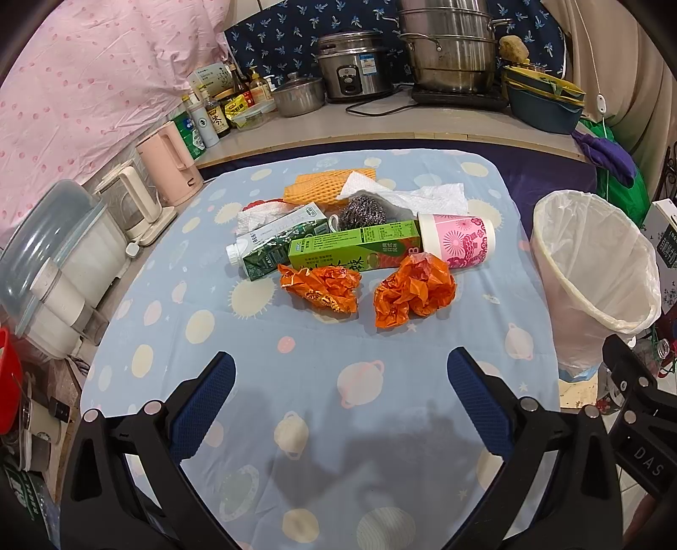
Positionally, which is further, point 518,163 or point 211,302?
point 518,163

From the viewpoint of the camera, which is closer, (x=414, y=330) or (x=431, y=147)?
(x=414, y=330)

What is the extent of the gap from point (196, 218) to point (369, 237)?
403mm

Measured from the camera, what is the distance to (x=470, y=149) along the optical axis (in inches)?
18.12

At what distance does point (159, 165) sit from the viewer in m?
0.562

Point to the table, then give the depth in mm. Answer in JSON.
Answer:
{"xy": [296, 372], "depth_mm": 236}

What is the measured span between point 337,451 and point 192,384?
6.24 inches

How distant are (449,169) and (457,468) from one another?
43.5 centimetres

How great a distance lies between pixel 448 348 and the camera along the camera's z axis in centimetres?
22.2

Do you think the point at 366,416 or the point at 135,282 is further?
the point at 135,282

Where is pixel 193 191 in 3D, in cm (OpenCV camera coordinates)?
(-43.7, -25.1, 66.5)

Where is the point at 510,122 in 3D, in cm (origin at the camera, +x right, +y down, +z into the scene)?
(42.7, -38.0, 46.3)

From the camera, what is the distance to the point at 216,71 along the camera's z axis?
81.2 cm

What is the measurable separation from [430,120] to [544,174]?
0.344 meters

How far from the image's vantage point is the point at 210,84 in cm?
80.8

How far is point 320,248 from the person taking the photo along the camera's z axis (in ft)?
0.934

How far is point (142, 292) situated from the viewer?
1.225 ft

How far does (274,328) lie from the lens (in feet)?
0.900
